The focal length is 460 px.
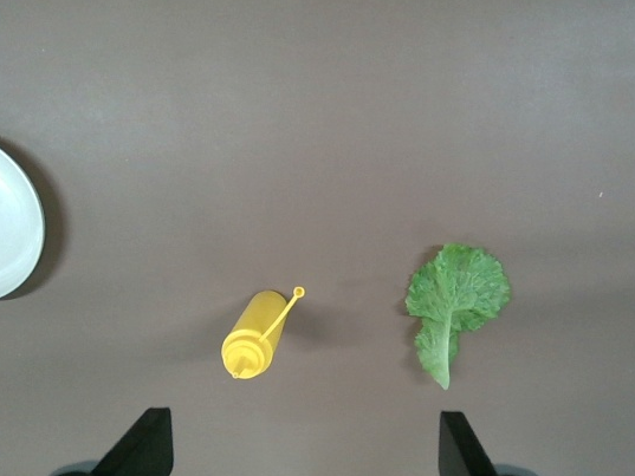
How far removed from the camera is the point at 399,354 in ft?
1.861

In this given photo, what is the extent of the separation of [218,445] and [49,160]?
1.342ft

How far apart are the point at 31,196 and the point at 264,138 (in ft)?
0.887

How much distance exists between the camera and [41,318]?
22.66 inches

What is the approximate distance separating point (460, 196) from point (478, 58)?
0.154 m

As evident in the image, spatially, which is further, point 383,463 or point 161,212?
point 383,463

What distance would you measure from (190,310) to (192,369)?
0.258ft

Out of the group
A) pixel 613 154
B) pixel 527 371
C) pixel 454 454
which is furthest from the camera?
pixel 527 371

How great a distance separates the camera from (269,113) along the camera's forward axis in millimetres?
525

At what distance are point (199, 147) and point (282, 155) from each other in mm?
95

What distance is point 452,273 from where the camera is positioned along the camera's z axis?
1.729 ft

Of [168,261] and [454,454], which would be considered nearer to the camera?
[454,454]

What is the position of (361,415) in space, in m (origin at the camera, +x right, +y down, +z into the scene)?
(0.057, 0.230, 0.583)

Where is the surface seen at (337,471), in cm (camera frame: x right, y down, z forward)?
(2.7, 31.4, 59.8)

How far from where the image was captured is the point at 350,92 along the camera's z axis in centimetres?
51.8

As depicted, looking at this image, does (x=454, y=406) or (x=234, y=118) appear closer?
(x=234, y=118)

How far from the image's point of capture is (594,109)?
510mm

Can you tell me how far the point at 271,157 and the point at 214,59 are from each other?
4.82 inches

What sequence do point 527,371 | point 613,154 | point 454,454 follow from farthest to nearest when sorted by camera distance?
1. point 527,371
2. point 613,154
3. point 454,454

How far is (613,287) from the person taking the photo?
54.3cm

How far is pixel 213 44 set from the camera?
51.5 cm

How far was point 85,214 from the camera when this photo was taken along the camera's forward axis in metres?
0.552

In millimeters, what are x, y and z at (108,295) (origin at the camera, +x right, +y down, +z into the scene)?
(-255, 71, 568)
